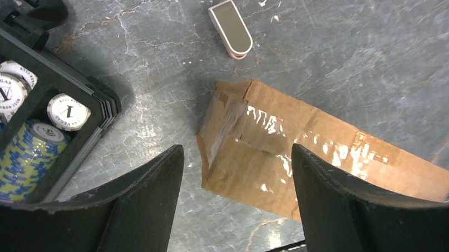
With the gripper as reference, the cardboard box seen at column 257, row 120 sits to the right.
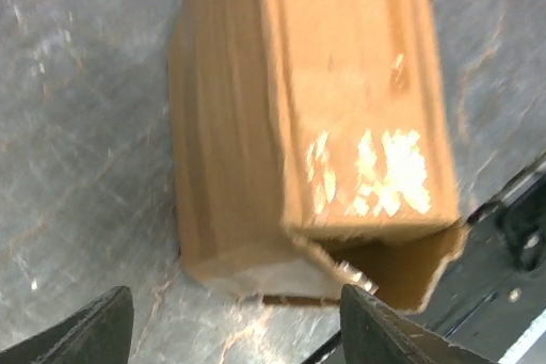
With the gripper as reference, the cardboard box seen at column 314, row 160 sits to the right.
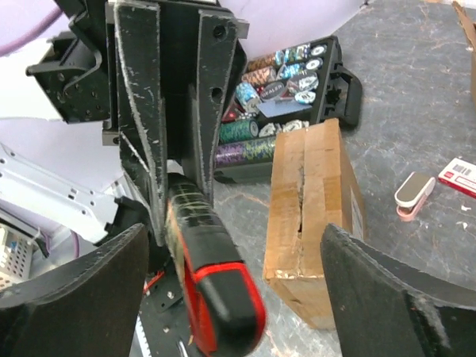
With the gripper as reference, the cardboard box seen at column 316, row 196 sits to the right.
